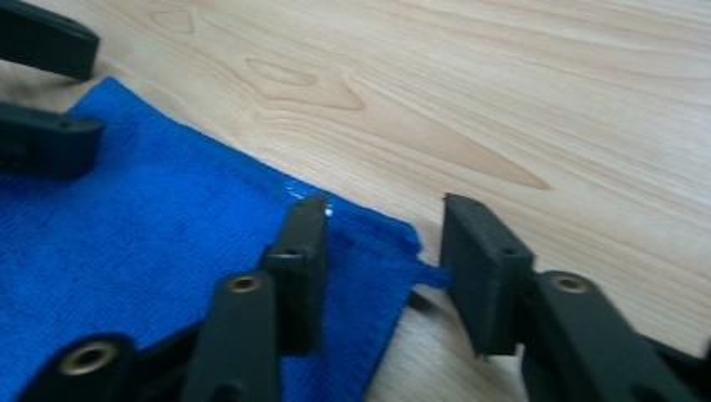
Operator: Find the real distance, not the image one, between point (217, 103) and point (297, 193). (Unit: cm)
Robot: ~7.2 cm
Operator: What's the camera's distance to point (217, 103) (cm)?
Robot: ~15.1 cm
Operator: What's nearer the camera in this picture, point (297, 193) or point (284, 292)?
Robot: point (284, 292)
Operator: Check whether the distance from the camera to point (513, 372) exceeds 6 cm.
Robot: yes
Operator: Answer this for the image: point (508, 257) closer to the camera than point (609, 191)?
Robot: yes
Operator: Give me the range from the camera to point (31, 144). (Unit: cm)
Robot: ~11.5 cm
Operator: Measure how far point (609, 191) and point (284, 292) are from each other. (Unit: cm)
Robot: ~10.8 cm
